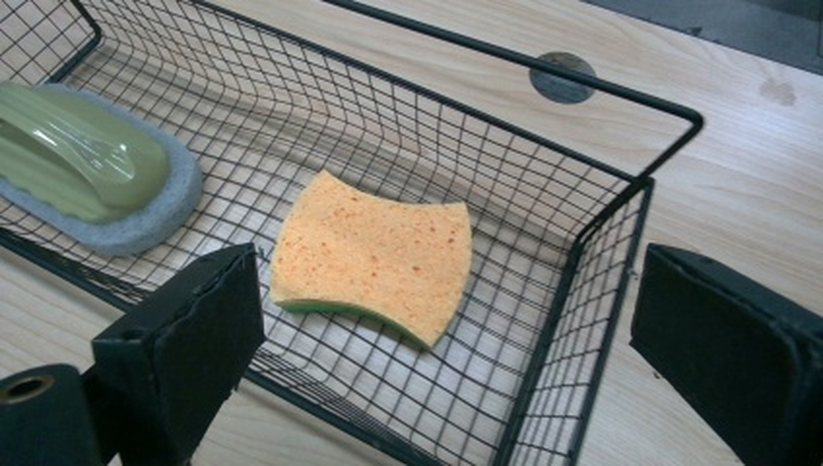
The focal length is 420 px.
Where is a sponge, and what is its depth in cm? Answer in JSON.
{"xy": [373, 259], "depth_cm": 21.5}
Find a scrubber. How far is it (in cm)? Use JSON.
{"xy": [98, 171], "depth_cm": 21.4}
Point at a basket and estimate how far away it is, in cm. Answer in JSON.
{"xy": [278, 109], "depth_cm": 28.7}
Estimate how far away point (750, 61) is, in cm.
31.5
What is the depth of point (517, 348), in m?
0.23
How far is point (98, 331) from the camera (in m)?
0.23
